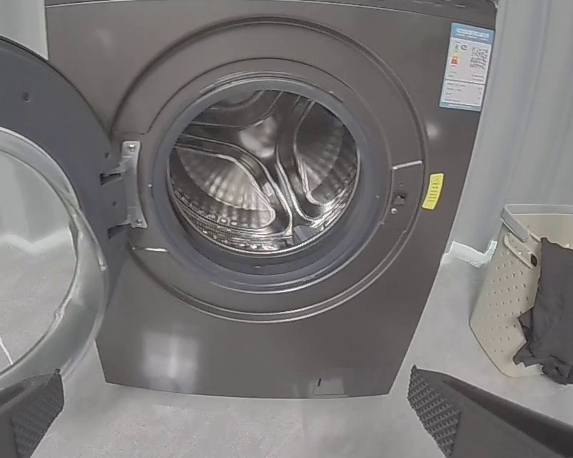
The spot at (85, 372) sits 71.2 centimetres from the camera.
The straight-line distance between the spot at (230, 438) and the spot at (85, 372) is 34.8 centimetres.
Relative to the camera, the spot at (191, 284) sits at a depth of 57.6 centimetres.
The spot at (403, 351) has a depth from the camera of 69.0 centimetres.
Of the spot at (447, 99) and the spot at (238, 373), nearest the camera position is the spot at (447, 99).
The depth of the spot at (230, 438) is 65.4 centimetres.
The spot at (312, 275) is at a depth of 58.2 centimetres.
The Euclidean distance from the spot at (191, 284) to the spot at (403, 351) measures 41.7 centimetres.
